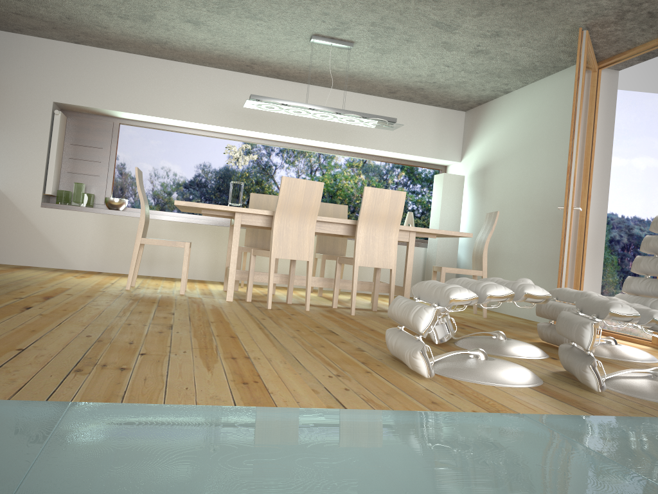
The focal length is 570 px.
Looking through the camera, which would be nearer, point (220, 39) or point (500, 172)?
point (220, 39)

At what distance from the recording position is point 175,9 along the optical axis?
5.00 metres

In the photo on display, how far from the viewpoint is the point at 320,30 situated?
514cm

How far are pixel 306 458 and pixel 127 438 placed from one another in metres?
0.43

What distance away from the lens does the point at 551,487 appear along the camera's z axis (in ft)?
4.31

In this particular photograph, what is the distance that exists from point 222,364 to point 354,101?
17.3 feet

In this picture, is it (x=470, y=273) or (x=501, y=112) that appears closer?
(x=470, y=273)

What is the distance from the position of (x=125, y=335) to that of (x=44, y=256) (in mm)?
4040

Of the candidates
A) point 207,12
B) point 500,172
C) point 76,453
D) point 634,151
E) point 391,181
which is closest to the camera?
point 76,453

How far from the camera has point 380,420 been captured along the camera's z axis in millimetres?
1702

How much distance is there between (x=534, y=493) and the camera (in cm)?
127

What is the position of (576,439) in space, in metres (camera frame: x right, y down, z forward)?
(0.75, 0.63, 1.72)

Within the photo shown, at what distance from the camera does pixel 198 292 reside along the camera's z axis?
5021 millimetres

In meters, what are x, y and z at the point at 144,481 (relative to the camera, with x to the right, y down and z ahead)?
(-0.37, 0.50, 1.13)

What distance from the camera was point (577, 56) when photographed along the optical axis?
14.7 ft

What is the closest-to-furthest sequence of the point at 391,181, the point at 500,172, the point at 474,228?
the point at 500,172 → the point at 474,228 → the point at 391,181

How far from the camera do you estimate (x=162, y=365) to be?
213cm

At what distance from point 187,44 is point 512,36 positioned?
10.5 feet

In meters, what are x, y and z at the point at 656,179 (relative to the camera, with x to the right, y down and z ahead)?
(10.29, -1.57, 17.90)

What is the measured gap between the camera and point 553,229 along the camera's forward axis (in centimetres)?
541

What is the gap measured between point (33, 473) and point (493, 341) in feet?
8.86

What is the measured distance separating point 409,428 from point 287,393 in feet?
1.49

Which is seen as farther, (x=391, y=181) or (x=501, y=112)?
(x=391, y=181)
